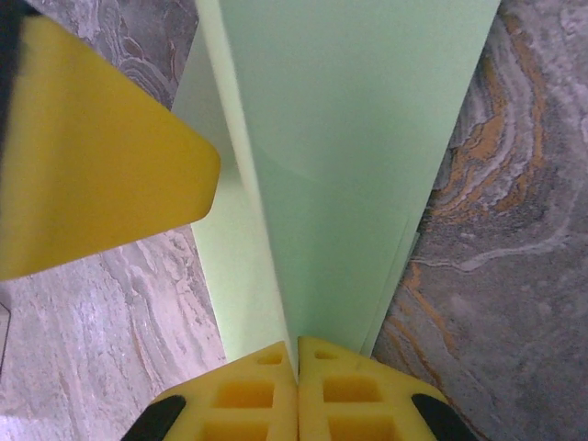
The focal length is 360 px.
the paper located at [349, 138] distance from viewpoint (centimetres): 9
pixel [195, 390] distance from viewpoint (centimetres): 7
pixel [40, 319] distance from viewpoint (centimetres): 17
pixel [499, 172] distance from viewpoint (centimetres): 7
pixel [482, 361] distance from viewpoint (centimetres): 7
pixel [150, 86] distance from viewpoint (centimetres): 14
